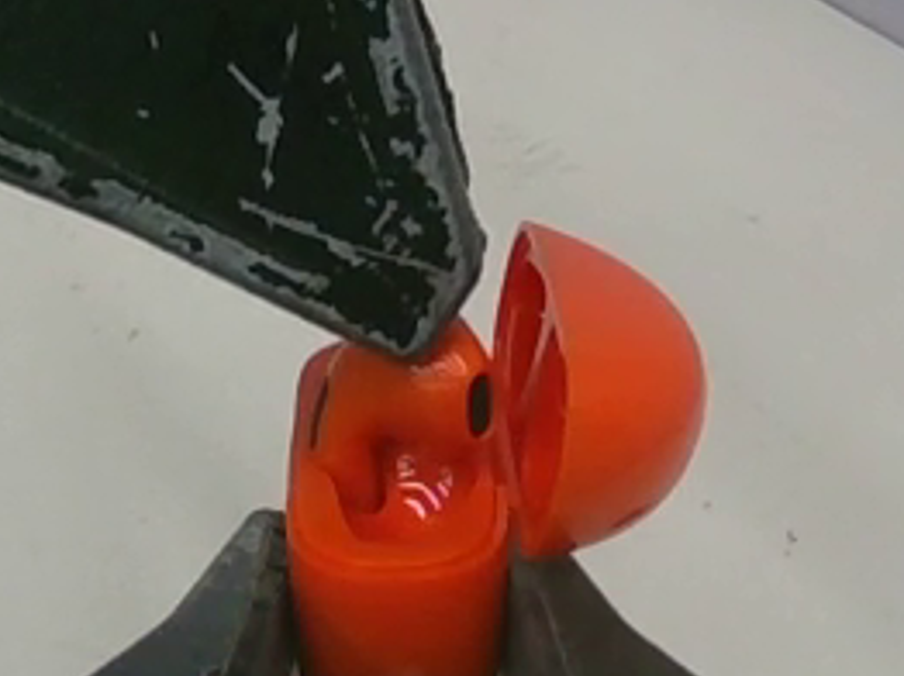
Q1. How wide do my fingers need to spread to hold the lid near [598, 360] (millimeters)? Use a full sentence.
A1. The width of the lid near [598, 360] is 19 mm.

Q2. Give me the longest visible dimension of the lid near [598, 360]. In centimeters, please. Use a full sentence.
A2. The actual length of the lid near [598, 360] is close to 2.7 cm.

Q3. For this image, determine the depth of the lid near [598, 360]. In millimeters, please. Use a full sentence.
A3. The camera is separated from the lid near [598, 360] by 116 mm.

